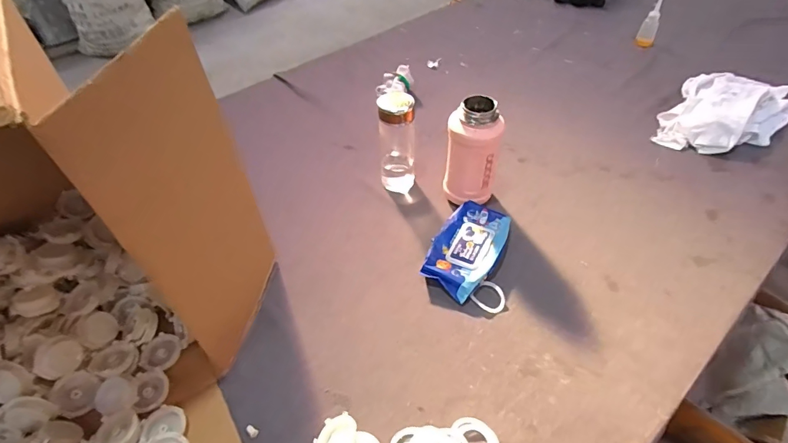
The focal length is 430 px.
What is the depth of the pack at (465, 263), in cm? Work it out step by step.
Edge pixels: (496, 210), (459, 304)
True span ~ 18.4 cm
Span in pixels = sqrt((496 - 459)**2 + (304 - 210)**2) = 101 px
Depth = focal length * true span / span in pixels = 430 * 18.4 / 101 = 78.3 cm
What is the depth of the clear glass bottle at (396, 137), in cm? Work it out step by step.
Edge pixels: (396, 91), (395, 192)
True span ~ 20.4 cm
Span in pixels = sqrt((396 - 395)**2 + (192 - 91)**2) = 101 px
Depth = focal length * true span / span in pixels = 430 * 20.4 / 101 = 86.9 cm
